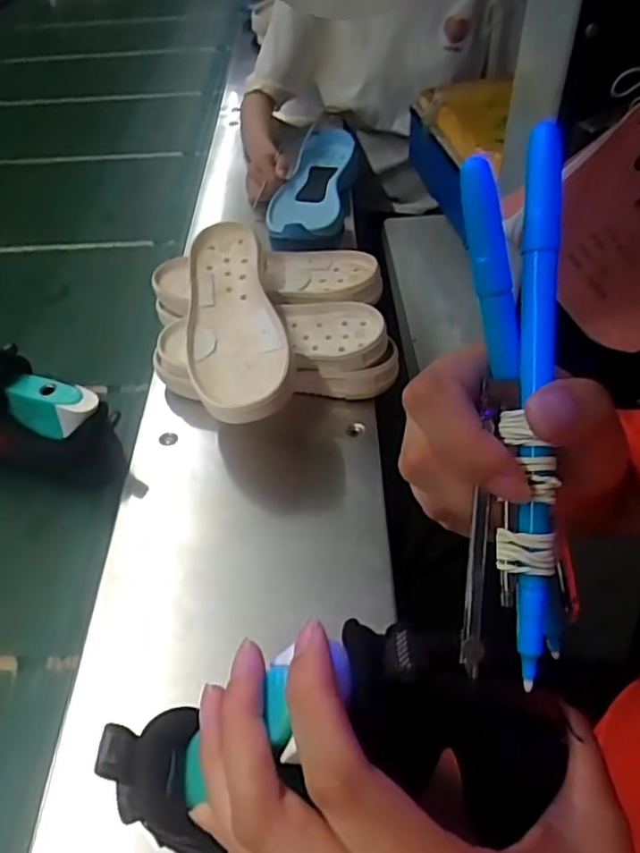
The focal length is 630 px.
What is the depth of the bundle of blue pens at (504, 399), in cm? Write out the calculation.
Edges: (533, 130), (533, 690)
True size: about 16.7 cm
Size in pixels = 690 - 130 = 560 px
Distance from the camera = focal length * true size / size in pixels = 630 * 16.7 / 560 = 18.8 cm
